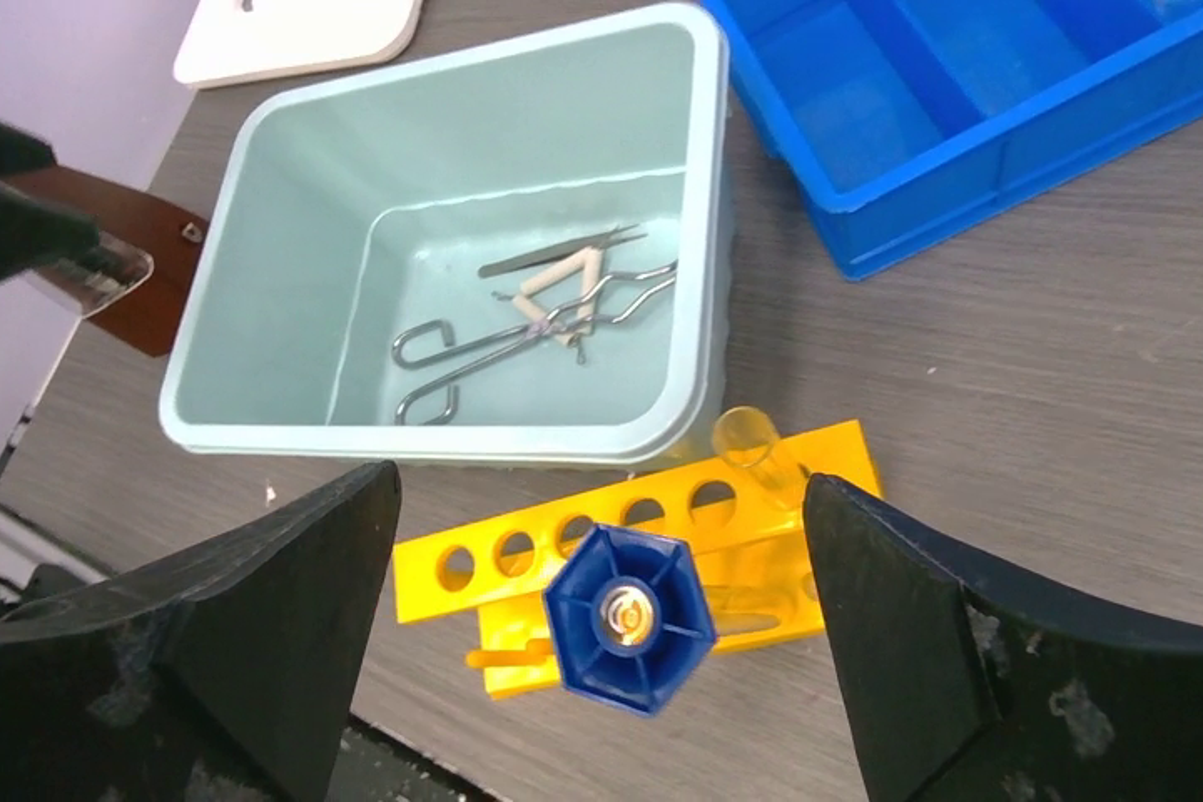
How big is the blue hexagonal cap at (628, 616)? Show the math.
True size ≈ 5.4 cm
Opposite edges: (546, 589), (712, 645)
Apparent size = sqrt((712 - 546)^2 + (645 - 589)^2) = 175 px
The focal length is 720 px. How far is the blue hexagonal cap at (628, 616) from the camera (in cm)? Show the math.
Depth = focal length * true size / apparent size = 720 * 5.4 / 175 = 22.2 cm
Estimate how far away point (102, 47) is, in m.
0.712
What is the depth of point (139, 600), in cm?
7.8
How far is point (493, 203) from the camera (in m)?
0.476
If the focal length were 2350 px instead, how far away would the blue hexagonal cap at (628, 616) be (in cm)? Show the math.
Depth = focal length * true size / apparent size = 2350 * 5.4 / 175 = 72.5 cm
